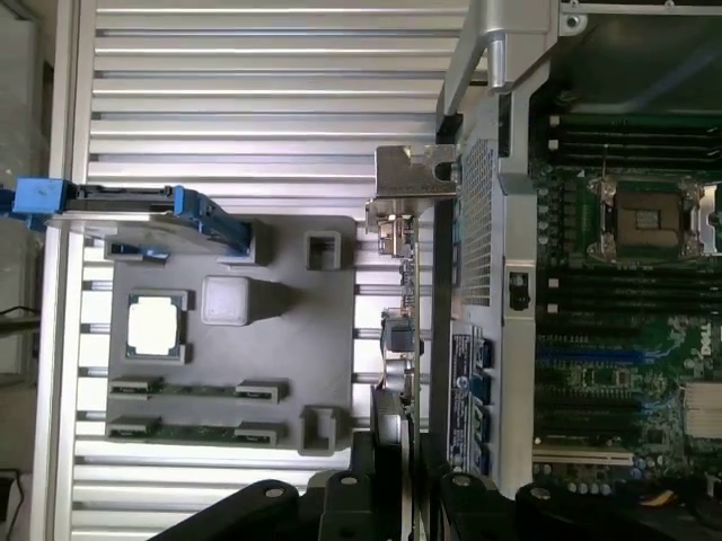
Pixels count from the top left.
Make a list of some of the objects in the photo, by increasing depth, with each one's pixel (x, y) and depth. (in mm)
1. green motherboard: [628, 358], 366 mm
2. gray plastic tray: [289, 374], 385 mm

